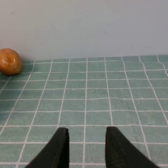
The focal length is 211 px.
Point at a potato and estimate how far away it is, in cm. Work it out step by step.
Pixel: (7, 61)
Endpoints: (2, 73), (14, 50)
Span in the image = sqrt((14 - 2)^2 + (73 - 50)^2) = 26 px
True span: about 6.4 cm
Distance = focal length * true span / span in the image = 211 * 6.4 / 26 = 51.9 cm
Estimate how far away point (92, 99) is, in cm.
42.5
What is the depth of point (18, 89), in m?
0.490
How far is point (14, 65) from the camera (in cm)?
51.9
